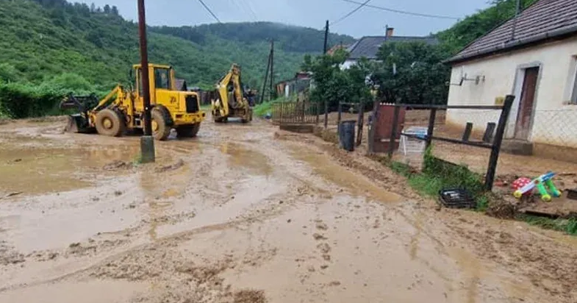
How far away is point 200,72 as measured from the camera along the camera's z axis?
228 feet

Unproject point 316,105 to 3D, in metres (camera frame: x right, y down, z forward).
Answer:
(1.28, -2.26, 19.58)

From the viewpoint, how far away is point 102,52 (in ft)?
203

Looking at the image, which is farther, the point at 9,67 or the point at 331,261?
the point at 9,67

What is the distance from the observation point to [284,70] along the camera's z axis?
76.6m

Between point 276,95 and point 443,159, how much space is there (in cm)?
4170

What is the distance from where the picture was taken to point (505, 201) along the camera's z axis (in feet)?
18.2

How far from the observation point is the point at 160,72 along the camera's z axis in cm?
1296

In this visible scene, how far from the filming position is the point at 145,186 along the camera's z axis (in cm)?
650

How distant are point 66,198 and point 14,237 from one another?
1.65 metres

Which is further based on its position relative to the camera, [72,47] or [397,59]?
[72,47]

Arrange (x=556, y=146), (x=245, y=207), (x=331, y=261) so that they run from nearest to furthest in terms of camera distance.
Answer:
(x=331, y=261) < (x=245, y=207) < (x=556, y=146)

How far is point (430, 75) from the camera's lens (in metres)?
20.1

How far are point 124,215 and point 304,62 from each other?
1819cm

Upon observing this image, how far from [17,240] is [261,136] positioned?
12.1 meters

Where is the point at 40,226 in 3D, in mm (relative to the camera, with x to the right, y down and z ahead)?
(-2991, 905, 4212)

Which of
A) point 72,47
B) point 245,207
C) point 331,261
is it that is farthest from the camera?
point 72,47

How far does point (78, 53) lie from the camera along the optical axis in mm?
52572

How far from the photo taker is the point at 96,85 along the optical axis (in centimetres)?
3698

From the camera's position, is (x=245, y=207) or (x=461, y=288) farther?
(x=245, y=207)

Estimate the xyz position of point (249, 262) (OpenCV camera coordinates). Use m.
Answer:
(-0.39, 1.08, 3.64)

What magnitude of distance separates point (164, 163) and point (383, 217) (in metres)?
5.39

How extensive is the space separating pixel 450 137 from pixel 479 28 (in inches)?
571
